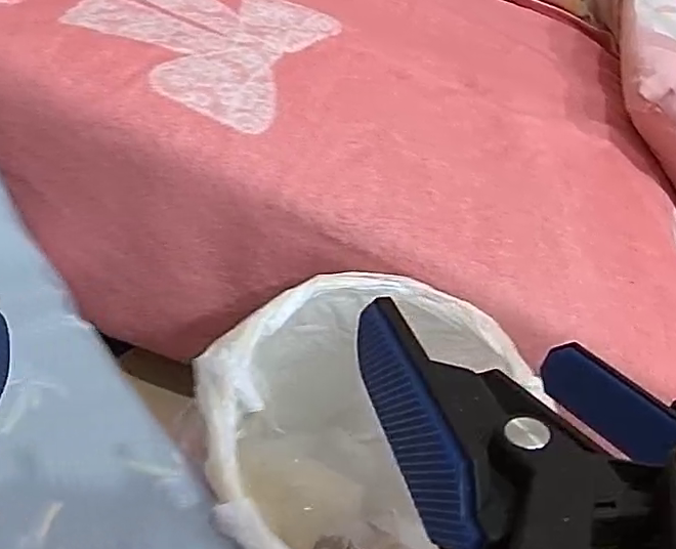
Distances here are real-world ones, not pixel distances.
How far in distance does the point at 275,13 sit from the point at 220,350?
41.2 cm

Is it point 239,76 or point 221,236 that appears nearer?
point 221,236

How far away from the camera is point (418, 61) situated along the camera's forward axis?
662mm

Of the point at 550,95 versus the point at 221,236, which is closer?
the point at 221,236

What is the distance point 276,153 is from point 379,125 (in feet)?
0.411

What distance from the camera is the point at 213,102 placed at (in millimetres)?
474

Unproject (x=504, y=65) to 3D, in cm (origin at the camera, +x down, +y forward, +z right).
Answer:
(-24.5, 73.3, 21.5)

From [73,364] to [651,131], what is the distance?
665mm

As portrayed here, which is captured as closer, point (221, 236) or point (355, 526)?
point (221, 236)

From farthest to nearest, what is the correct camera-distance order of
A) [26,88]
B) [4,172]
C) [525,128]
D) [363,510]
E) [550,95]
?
[550,95], [525,128], [363,510], [4,172], [26,88]

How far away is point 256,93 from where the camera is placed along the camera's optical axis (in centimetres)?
50.8

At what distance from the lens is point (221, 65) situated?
1.693 feet

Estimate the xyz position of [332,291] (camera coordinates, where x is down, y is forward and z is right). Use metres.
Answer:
(0.012, 0.435, -0.004)

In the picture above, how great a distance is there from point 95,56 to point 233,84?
11.7 cm

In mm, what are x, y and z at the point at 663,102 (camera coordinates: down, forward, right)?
(-165, 621, 373)

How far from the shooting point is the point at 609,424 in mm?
175

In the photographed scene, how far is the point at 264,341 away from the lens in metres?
0.397

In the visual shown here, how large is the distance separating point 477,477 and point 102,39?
1.626ft

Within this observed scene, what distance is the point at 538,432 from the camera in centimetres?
8.8

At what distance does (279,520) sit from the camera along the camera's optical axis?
1.628 feet

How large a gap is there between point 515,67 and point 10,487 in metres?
0.707

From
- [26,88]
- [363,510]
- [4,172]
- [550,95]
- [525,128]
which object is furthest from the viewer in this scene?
[550,95]

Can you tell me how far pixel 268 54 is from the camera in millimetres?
564
